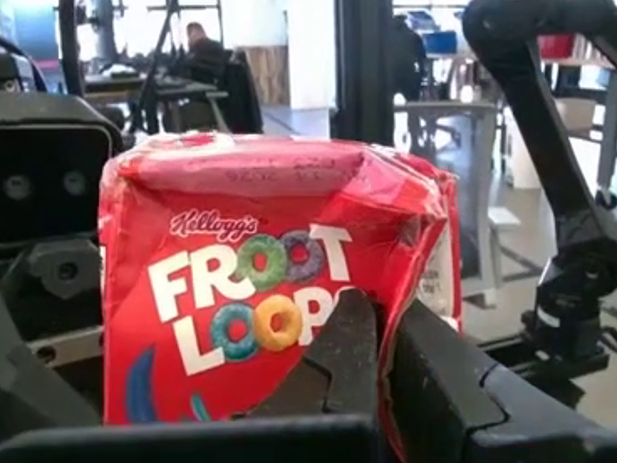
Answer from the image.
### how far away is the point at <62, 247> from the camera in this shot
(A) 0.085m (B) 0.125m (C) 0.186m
(C) 0.186m

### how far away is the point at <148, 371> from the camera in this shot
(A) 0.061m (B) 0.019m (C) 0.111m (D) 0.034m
(C) 0.111m

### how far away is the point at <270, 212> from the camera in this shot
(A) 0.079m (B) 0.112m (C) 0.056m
(B) 0.112m

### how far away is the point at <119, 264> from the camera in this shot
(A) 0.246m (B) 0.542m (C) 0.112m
(C) 0.112m

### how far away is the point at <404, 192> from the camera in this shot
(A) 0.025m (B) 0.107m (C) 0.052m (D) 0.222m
(B) 0.107m

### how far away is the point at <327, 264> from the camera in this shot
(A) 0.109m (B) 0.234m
(A) 0.109m

